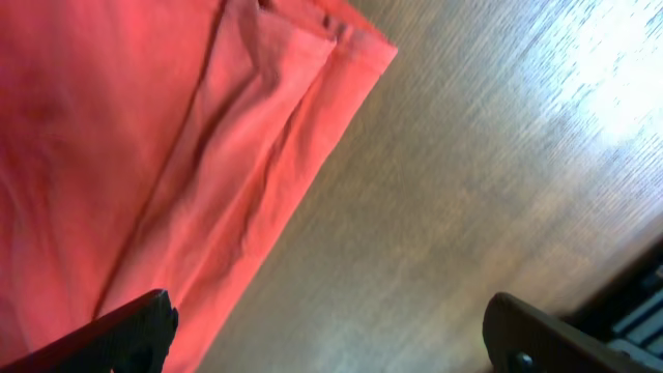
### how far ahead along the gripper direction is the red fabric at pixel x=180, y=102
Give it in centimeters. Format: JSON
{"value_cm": 13.0}

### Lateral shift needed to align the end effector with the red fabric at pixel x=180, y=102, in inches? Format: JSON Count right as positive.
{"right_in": -3.5}

